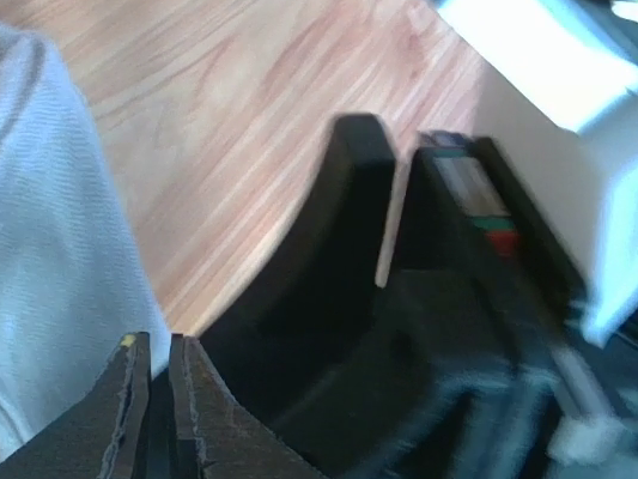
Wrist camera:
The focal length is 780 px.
The actual distance between point <24, 163> and point <226, 274> is close to 13.0 centimeters.
Point <307, 307> and point <226, 274> differ in depth, and the closer of them is point <307, 307>.
Of the two, point <41, 357> and point <387, 249>, the one nearest the camera is point <387, 249>.
Point <24, 163> sits 18.0 centimeters from the camera.
